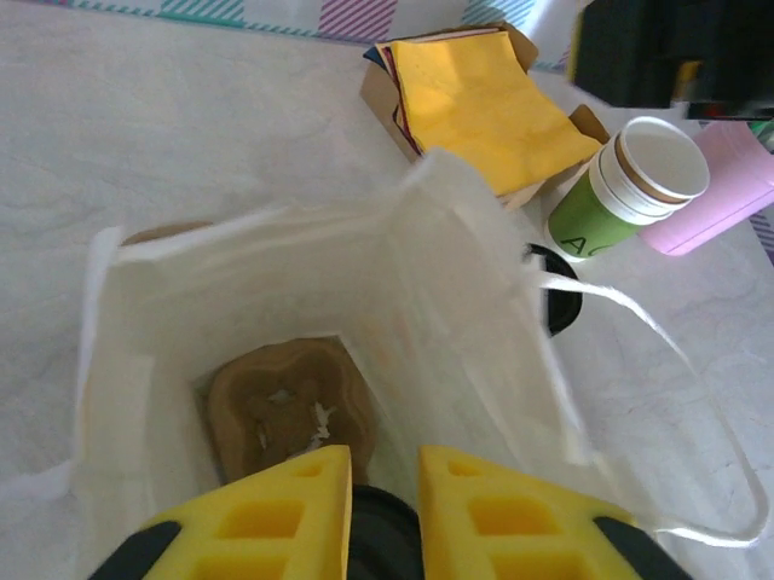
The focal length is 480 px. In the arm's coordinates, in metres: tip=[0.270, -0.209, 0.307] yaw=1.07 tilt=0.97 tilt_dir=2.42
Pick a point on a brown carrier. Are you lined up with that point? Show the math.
Brown carrier: at (284, 405)
Spot straight below the gripper: (260, 519)
Error right in the image ≈ 0.006 m
Error up in the image ≈ 0.074 m
Image right, in the arm's axes = (cos(yaw), sin(yaw)) = (cos(1.07), sin(1.07)) = (0.480, 0.877)
Image up, in the arm's axes = (-sin(yaw), cos(yaw)) = (-0.877, 0.480)
Move = error right · image right + error up · image up = 0.006 · (0.480, 0.877) + 0.074 · (-0.877, 0.480) = (-0.062, 0.041) m
New position = tip + move = (0.270, -0.209) + (-0.062, 0.041) = (0.208, -0.168) m
Distance to move = √((-0.062)² + 0.041²) = 0.074 m
Lined up (within 0.02 m)? 0.074 ≥ 0.02, so no
